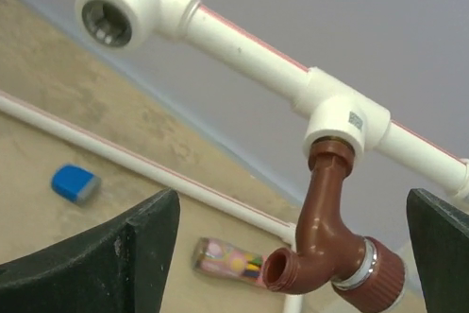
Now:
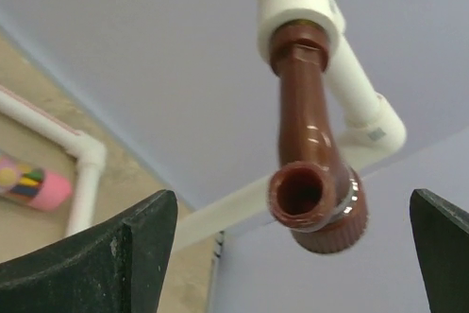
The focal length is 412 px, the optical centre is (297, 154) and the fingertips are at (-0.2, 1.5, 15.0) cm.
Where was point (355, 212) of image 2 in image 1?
[375, 274]
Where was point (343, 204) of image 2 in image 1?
[363, 269]
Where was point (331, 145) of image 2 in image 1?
[330, 228]
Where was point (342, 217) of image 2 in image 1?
[365, 281]
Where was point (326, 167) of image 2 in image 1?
[312, 247]
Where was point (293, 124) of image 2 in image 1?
[305, 217]
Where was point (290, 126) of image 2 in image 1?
[303, 220]
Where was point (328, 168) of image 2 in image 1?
[314, 247]
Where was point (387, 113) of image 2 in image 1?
out of view
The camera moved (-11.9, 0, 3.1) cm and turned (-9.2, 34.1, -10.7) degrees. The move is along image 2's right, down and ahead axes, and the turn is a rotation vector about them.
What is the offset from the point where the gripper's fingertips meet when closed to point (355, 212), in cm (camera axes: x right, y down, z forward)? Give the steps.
Same point in image 1: (375, 274)
Lens distortion: small
Without the rotation = (375, 274) rotated by (9.2, -34.1, 10.7) degrees = (102, 199)
Disparity in x = 102 - 355 = -253 px
Pixels from centre = 102 - 297 = -195 px
Depth = (focal length * move right - pixels from centre * move ahead) / disparity = (412 * (-11.9) - (-195) * 3.1) / (-253) = (-4902.8 - (-604.5)) / (-253) = -4298.3 / (-253) = 17.0 cm
Right of the camera = (x - centre x) * depth / focal length = (355 - 297) * 17.0 / 412 = 2.4 cm
Down from the camera = (y - centre y) * depth / focal length = (212 - 154) * 17.0 / 412 = 2.4 cm
From the fingertips = (right, down, depth) - fingertips = (2.4, 2.4, 17.0) - (-0.2, 1.5, 15.0) = (2.6, 0.9, 2.0) cm
Between the fingers? no
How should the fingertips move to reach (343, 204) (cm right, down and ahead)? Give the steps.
Same point in image 1: (363, 269)
Lens distortion: small
Without the rotation = (363, 269) rotated by (9.2, -34.1, 10.7) degrees = (89, 193)
Disparity in x = 89 - 343 = -254 px
Pixels from centre = 89 - 297 = -208 px
Depth = (focal length * move right - pixels from centre * move ahead) / disparity = (412 * (-11.9) - (-208) * 3.1) / (-254) = (-4902.8 - (-644.8)) / (-254) = -4258 / (-254) = 16.8 cm
Right of the camera = (x - centre x) * depth / focal length = (343 - 297) * 16.8 / 412 = 1.9 cm
Down from the camera = (y - centre y) * depth / focal length = (204 - 154) * 16.8 / 412 = 2.0 cm
From the fingertips = (right, down, depth) - fingertips = (1.9, 2.0, 16.8) - (-0.2, 1.5, 15.0) = (2.1, 0.5, 1.8) cm
Between the fingers? maybe
